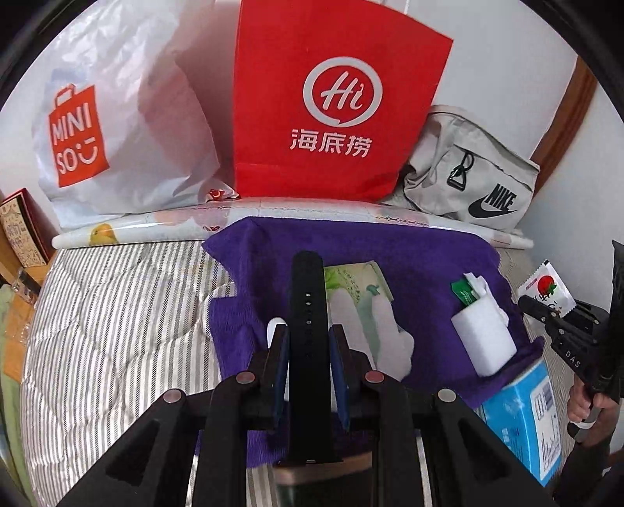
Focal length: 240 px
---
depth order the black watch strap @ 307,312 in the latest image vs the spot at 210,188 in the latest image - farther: spot at 210,188 in the latest image
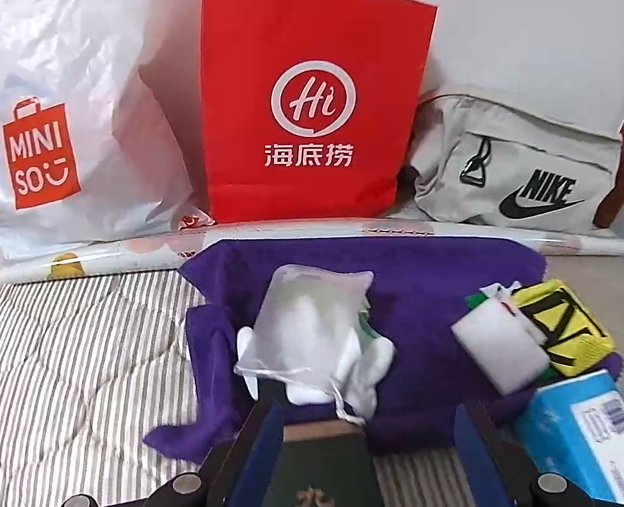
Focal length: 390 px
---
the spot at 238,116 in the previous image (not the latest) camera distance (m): 0.21
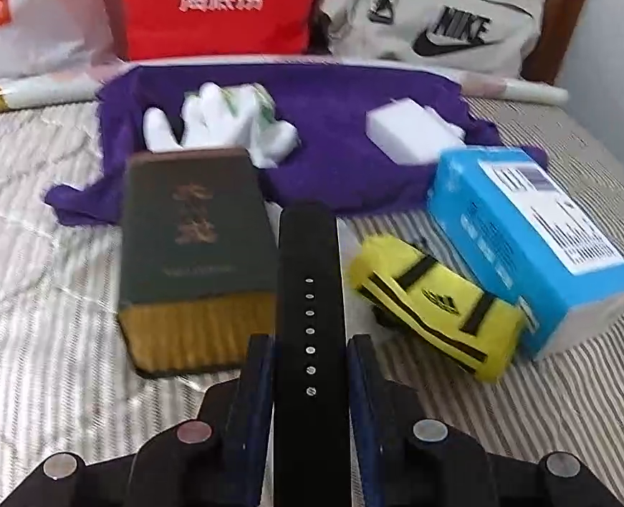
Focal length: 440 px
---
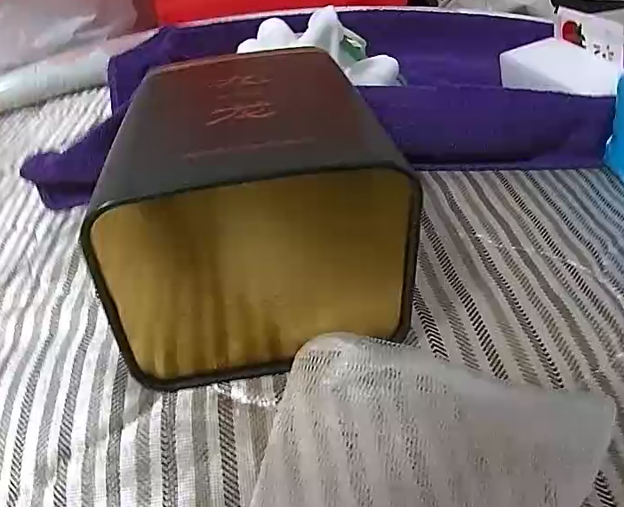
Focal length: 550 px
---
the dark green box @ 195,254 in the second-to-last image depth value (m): 0.19
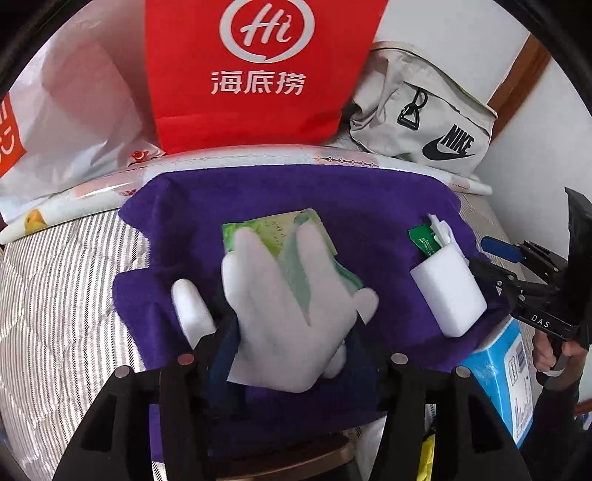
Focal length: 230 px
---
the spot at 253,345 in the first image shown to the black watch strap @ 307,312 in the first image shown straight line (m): 0.06
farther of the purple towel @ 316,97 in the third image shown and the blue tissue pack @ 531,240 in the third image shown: purple towel
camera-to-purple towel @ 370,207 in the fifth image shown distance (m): 0.23
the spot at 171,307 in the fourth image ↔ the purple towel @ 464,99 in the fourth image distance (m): 0.17
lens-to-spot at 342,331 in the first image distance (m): 0.11
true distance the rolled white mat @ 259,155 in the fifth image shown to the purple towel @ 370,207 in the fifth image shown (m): 0.13
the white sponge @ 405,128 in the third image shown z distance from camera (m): 0.36
